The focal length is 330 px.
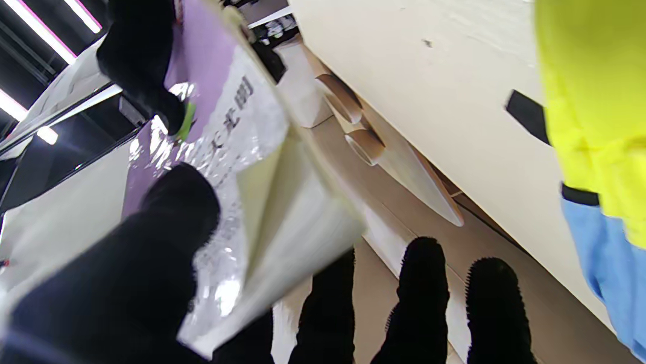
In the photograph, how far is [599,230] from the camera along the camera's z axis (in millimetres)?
222

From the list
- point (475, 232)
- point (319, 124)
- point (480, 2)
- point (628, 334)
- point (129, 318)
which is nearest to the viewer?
point (129, 318)

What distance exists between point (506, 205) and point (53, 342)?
0.51 m

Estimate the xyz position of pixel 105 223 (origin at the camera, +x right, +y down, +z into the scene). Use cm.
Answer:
(-52.0, 9.8, 78.6)

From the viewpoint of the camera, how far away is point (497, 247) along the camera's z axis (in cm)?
53.9

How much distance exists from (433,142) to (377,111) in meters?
0.25

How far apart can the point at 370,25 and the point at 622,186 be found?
0.47 metres

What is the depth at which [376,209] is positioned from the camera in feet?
2.22

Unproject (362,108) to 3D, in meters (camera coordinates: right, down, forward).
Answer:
(0.107, -0.198, 0.902)

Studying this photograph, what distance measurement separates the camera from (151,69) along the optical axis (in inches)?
8.88

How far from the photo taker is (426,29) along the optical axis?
16.05 inches

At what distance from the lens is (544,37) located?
0.17 metres

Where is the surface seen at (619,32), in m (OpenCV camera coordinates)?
(0.133, -0.067, 0.146)

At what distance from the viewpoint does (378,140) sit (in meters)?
0.85

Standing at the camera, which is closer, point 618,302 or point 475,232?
point 618,302

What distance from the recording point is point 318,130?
0.90 metres

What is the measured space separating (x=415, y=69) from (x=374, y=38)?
12.3 cm

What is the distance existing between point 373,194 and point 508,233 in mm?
274

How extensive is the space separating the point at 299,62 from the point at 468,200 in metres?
0.74

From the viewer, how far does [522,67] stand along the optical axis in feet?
0.98

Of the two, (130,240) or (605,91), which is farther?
(605,91)

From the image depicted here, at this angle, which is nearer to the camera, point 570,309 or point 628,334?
point 628,334

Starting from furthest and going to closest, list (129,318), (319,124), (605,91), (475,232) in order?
(319,124), (475,232), (605,91), (129,318)
